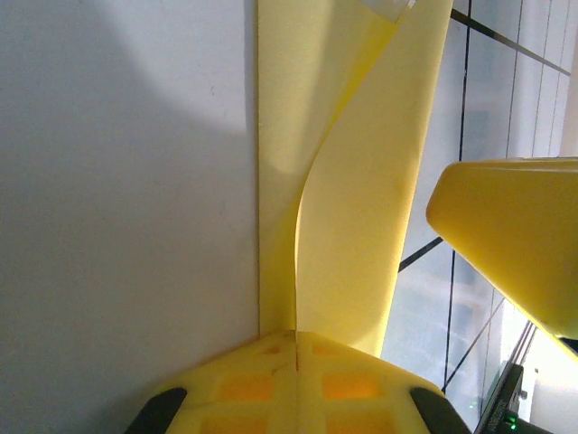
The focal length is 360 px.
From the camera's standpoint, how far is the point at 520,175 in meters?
0.072

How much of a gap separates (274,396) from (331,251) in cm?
4.8

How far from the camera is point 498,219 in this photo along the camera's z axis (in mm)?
74

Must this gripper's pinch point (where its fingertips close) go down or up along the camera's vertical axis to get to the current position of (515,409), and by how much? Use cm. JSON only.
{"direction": "down", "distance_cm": 18.0}

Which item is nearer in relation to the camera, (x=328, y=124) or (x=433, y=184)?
(x=328, y=124)

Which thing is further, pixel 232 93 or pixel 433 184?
pixel 433 184

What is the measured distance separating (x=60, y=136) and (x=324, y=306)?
77mm

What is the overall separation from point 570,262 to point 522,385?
1.508ft

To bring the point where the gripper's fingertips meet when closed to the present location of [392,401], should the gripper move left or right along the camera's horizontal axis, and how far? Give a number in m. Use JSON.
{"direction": "right", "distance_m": 0.016}

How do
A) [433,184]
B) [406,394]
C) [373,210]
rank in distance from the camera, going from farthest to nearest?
[433,184] → [373,210] → [406,394]

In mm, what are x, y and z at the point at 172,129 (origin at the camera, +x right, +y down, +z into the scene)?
(-21, -16, 65)

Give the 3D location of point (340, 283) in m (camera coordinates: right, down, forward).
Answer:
(0.016, 0.019, 0.106)

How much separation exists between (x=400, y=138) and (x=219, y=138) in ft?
0.208

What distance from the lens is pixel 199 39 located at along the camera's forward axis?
66 millimetres

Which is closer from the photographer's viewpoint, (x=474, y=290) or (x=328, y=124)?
(x=328, y=124)

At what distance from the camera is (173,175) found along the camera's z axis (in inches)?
2.61

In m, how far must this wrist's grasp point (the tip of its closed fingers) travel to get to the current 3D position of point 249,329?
0.015

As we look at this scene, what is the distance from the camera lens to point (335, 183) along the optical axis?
9.9 centimetres

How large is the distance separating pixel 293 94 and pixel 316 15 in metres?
0.022

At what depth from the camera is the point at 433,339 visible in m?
0.187

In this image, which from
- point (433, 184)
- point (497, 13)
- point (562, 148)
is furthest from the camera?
point (562, 148)

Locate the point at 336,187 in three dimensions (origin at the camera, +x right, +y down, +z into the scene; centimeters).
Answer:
(1.4, -0.9, 10.0)

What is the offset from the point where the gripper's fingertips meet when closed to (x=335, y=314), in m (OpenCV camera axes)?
(0.013, -0.006, 0.012)

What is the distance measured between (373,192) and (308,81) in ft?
0.126

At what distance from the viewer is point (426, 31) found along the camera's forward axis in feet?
0.366

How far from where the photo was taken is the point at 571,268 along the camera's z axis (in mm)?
65

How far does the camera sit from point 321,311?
0.102 metres
